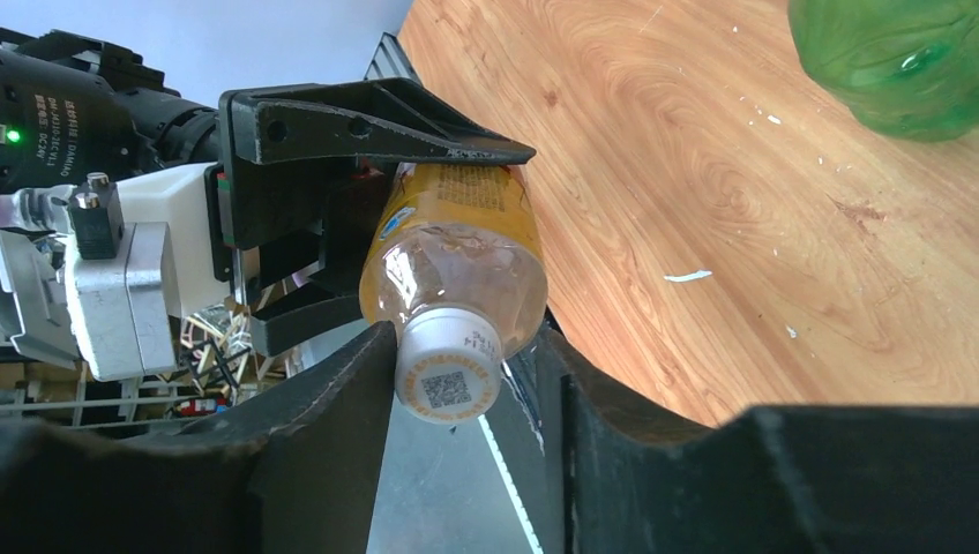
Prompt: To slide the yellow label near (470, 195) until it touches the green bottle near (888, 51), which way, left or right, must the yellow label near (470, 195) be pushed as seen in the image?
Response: right

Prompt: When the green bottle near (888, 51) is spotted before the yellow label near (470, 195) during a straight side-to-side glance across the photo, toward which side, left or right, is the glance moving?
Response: left

